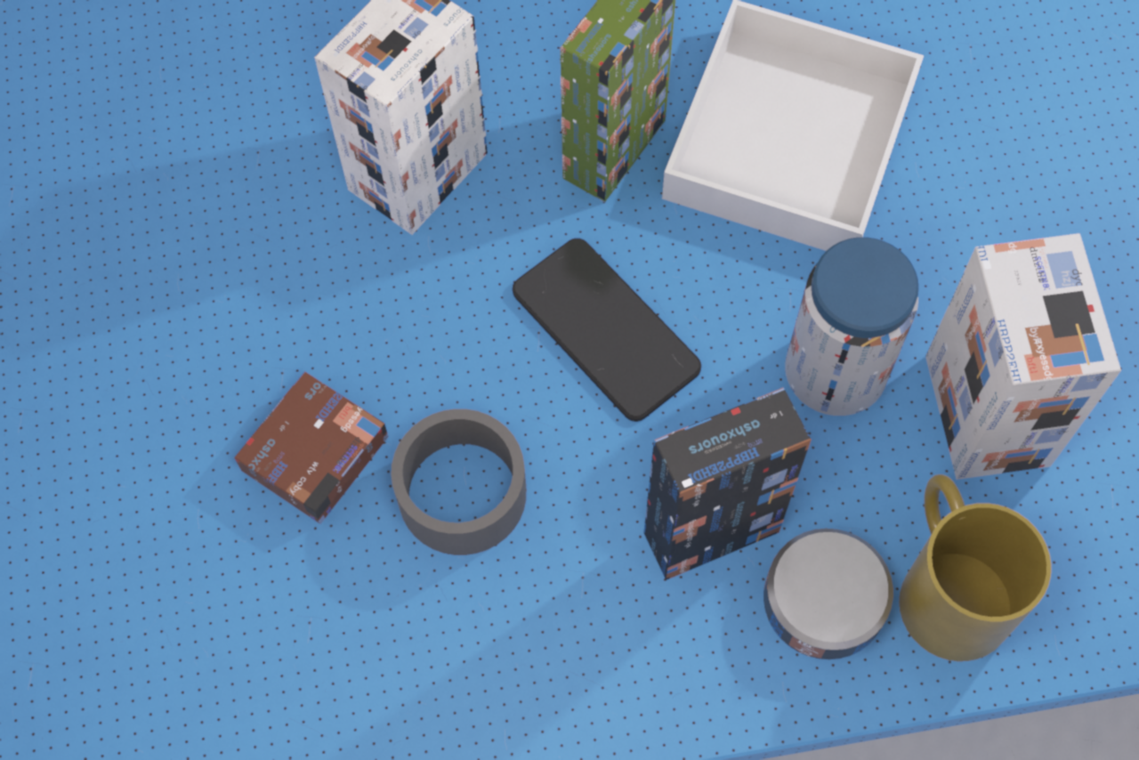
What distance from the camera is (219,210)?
127.6 cm

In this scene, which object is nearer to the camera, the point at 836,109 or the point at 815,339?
the point at 815,339

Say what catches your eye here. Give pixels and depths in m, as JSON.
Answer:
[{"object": "jar", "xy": [852, 326], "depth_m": 1.073}, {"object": "box", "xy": [311, 447], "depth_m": 1.166}]

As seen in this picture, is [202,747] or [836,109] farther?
[836,109]

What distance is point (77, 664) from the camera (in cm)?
113.3

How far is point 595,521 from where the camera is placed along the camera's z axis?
1172mm

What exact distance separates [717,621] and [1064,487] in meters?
0.27

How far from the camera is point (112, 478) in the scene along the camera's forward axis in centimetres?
118.8

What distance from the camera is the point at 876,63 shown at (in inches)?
51.33

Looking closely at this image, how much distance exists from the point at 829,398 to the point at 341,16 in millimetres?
513

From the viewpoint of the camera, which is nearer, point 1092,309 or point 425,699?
point 1092,309

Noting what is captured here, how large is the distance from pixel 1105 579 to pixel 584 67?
19.94 inches

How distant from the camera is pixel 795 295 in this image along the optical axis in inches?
48.95

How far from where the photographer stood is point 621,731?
1113 mm

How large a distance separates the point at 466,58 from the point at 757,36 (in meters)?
0.28

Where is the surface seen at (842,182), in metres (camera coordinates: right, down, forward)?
(0.211, -0.152, 1.278)

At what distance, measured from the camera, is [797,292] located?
4.082 ft

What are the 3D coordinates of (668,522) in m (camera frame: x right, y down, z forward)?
(0.064, 0.091, 1.061)
